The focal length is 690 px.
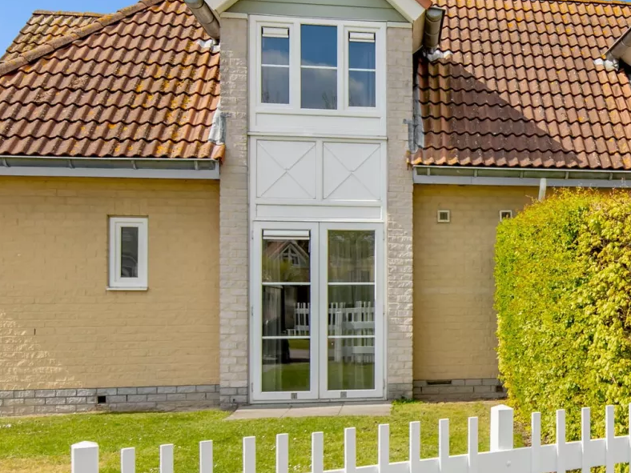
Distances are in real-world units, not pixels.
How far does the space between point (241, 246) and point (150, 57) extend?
12.8ft

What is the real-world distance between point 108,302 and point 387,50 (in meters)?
5.83

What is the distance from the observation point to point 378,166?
11.0 meters

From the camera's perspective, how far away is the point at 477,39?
1286cm

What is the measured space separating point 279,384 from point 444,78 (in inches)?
233

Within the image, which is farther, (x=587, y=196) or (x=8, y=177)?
(x=8, y=177)

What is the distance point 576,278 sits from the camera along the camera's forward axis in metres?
5.83

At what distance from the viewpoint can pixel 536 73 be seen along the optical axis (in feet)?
40.0

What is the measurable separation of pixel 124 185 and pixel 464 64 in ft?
20.3

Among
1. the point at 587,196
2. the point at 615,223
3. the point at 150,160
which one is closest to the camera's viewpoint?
the point at 615,223

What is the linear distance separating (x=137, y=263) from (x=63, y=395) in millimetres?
2205

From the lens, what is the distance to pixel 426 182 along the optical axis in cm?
1088

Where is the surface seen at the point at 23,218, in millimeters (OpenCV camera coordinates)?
(-4311, -328, 11427)

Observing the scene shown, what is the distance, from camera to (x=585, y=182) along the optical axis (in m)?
10.8

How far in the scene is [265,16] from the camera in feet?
35.8

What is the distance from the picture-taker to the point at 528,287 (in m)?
7.62

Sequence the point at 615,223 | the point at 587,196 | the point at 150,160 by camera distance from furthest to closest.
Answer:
1. the point at 150,160
2. the point at 587,196
3. the point at 615,223

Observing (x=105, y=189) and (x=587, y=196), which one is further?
(x=105, y=189)

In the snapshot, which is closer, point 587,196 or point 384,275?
point 587,196

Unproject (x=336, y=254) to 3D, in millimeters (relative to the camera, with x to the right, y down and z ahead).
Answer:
(369, 277, 11059)

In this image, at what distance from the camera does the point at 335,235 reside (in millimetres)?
11062

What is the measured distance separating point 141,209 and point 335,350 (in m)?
3.73

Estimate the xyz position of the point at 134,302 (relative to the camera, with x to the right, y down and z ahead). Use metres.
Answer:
(-2.69, 0.98, 11.41)
